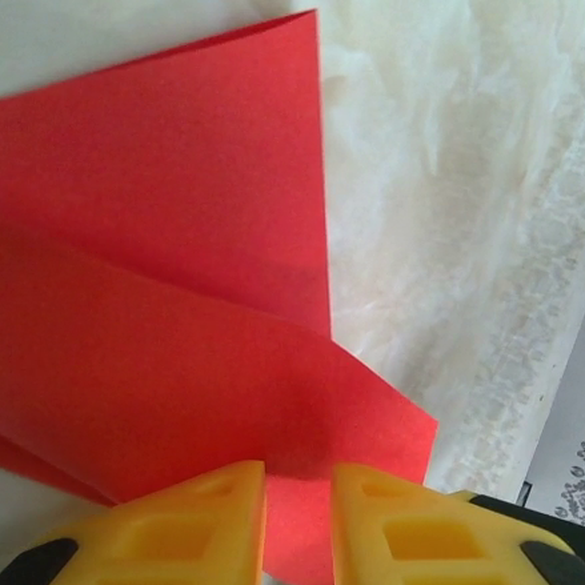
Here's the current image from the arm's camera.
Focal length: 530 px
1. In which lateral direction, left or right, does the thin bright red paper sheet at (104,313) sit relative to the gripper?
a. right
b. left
b
